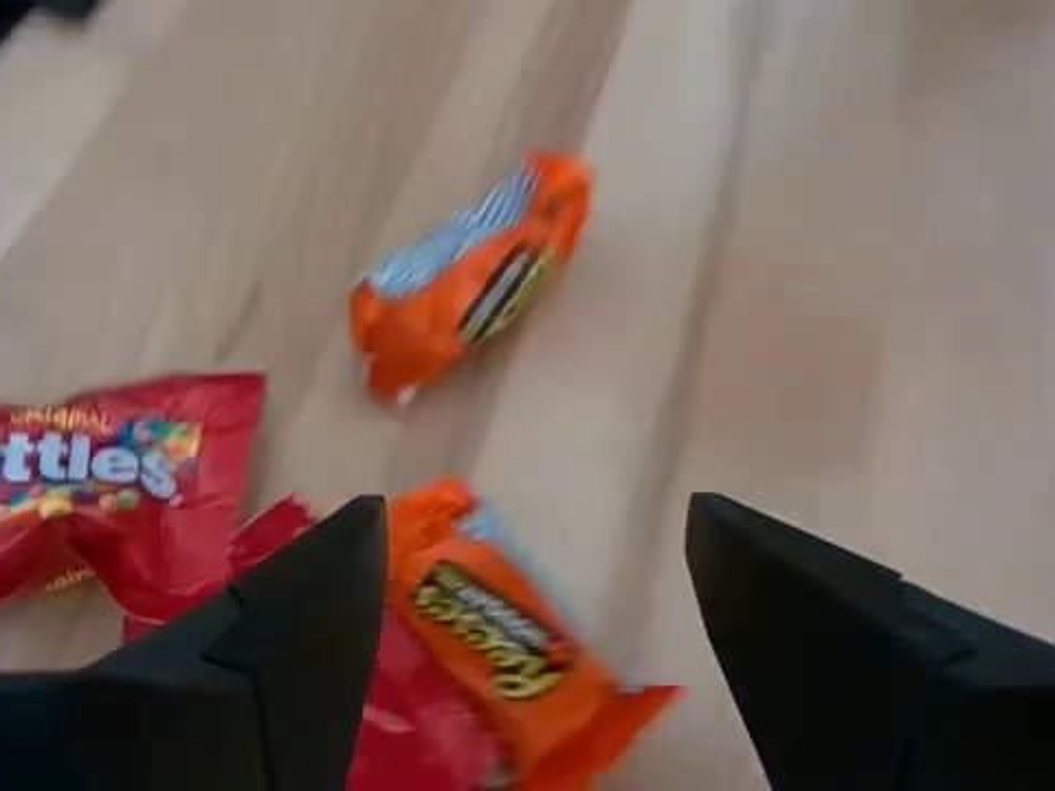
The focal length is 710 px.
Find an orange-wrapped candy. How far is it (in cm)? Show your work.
Location: (447, 293)
Edge pixels: (442, 229), (513, 322)
Apparent size = √((513 − 442)² + (322 − 229)²) = 117 px
Actual size ≈ 2.9 cm
Distance from the camera = focal length × actual size ÷ apparent size = 710 × 2.9 ÷ 117 = 17.6 cm
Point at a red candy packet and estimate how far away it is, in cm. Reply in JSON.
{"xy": [89, 484], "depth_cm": 14.7}
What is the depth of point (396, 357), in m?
0.167
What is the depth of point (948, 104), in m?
0.237
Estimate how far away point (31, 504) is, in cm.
14.1
